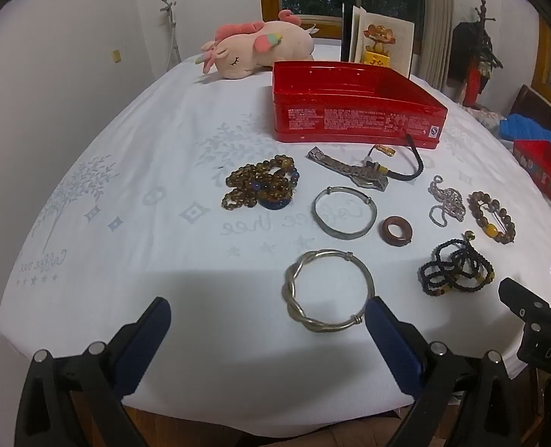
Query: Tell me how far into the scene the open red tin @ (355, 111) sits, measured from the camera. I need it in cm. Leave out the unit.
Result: 25.4
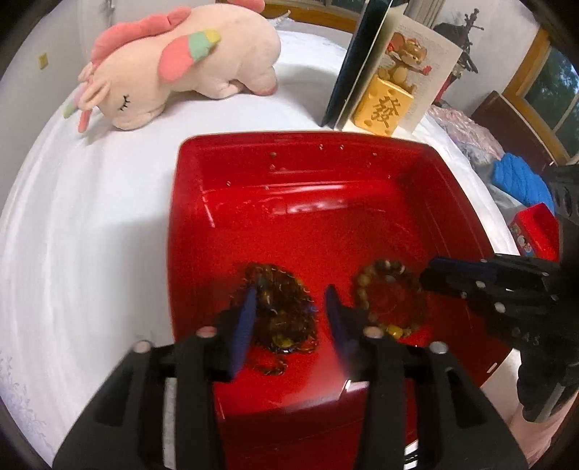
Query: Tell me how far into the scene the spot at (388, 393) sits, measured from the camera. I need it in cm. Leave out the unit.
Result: 4.8
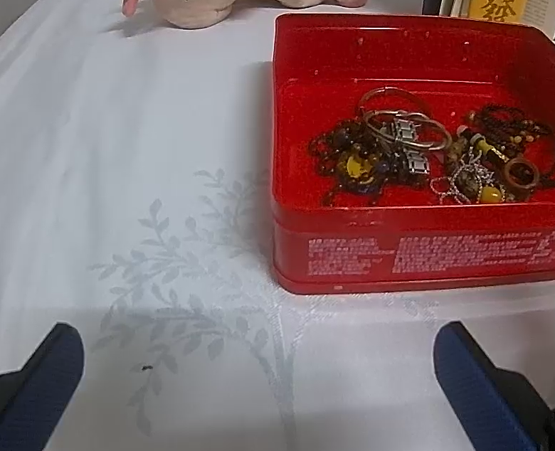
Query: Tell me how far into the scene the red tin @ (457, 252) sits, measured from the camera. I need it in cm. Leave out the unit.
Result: 20.9
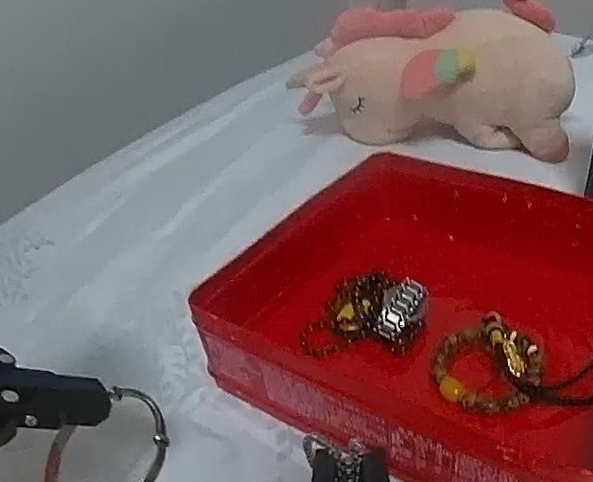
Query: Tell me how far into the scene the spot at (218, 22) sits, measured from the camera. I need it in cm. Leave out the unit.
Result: 156.1
